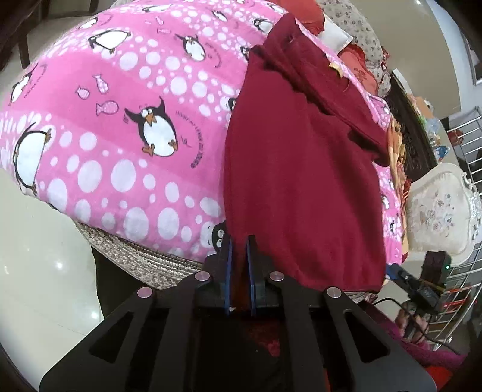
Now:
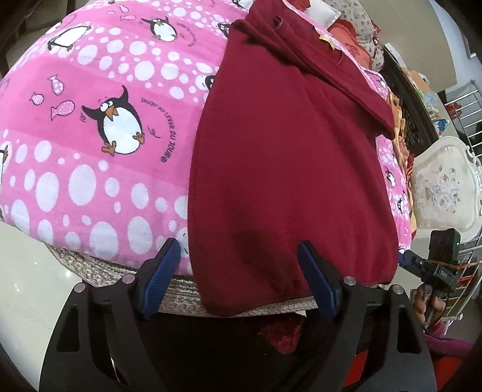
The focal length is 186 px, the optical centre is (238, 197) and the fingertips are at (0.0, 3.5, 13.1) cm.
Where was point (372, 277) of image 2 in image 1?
[359, 285]
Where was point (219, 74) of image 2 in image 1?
[240, 97]
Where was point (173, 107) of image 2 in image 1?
[201, 122]
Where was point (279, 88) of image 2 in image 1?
[288, 113]
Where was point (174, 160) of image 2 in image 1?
[201, 167]
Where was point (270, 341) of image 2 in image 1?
[259, 342]
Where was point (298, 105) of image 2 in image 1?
[303, 129]
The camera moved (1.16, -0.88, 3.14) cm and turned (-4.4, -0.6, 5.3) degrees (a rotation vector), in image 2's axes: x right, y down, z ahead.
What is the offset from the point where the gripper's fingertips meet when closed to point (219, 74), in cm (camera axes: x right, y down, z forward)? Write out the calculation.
Same point in image 1: (240, 97)
Lens distortion: too large to triangulate
Depth ≈ 15.6 cm
Right of the camera ≈ -2.0 cm
Down from the camera ≈ -12.3 cm
From the fingertips = (right, down, depth) − fingertips = (-2.0, -12.3, 15.6) − (0.0, 3.5, 13.1) = (-2.0, -15.8, 2.5) cm
Is that point where the fingertips would close? no
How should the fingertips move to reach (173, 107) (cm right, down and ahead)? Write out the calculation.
Same point in image 1: (201, 122)
Lens distortion: too large to triangulate
Depth ≈ 12.9 cm
Right of the camera ≈ -5.2 cm
Down from the camera ≈ -7.2 cm
From the fingertips = (right, down, depth) − fingertips = (-5.2, -7.2, 12.9) − (0.0, 3.5, 13.1) = (-5.2, -10.7, -0.2) cm
Is that point where the fingertips would close? no
